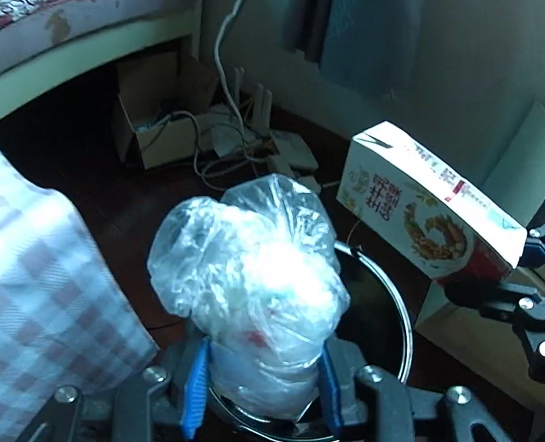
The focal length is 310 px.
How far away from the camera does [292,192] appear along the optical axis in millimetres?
114

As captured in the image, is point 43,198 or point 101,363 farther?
point 101,363

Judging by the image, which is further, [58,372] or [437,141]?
[437,141]

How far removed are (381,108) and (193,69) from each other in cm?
53.2

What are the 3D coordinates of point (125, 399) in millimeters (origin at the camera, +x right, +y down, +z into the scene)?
(-37, 45, 60)

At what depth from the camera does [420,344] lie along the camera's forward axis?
1.749ft

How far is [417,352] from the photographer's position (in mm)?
521

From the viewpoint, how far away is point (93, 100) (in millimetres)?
838

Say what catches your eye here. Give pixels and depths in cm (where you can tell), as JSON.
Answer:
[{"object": "carton", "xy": [425, 225], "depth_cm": 14.3}, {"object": "round black trash bin", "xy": [400, 314], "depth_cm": 30.7}, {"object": "crumpled clear plastic bag", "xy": [252, 265]}, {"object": "white shelf", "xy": [534, 151]}]

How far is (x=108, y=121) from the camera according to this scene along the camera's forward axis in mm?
868

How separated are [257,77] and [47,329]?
88.0 cm

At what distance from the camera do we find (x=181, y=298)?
0.298ft

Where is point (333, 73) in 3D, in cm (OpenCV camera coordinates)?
(12.0, -28.6, 53.1)

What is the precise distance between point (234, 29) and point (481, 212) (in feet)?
2.909

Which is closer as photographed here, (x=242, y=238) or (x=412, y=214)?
(x=242, y=238)

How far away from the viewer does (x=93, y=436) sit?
54mm

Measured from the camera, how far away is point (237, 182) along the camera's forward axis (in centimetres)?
74.1

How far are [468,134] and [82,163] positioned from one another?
3.320ft
